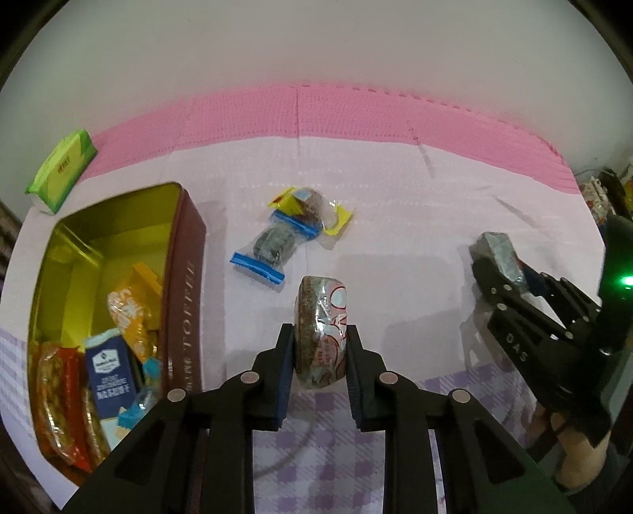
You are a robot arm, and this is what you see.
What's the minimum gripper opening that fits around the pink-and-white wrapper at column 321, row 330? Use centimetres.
2.3 centimetres
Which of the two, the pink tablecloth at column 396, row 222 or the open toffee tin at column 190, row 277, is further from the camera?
the pink tablecloth
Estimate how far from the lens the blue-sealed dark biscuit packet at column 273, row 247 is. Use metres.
0.161 metres
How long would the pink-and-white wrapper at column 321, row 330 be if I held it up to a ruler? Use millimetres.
52 millimetres
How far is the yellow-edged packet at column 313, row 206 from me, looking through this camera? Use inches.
6.8 inches
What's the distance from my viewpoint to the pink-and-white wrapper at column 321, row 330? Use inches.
4.1 inches
